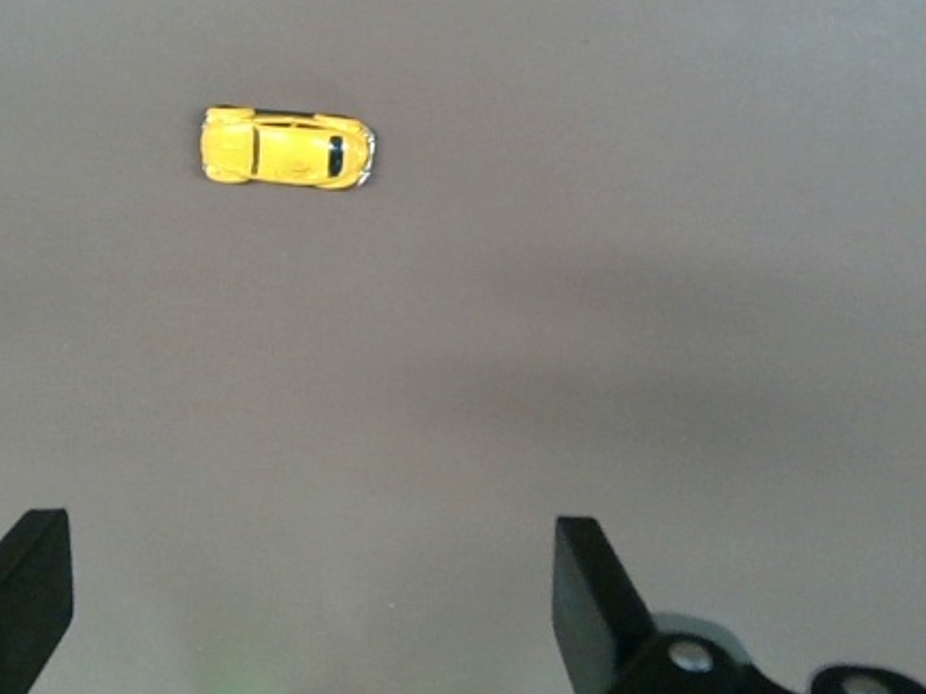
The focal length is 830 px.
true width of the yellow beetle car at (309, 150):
1.7 inches
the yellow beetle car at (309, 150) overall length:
4.2 inches
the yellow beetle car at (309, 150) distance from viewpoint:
19.8 inches
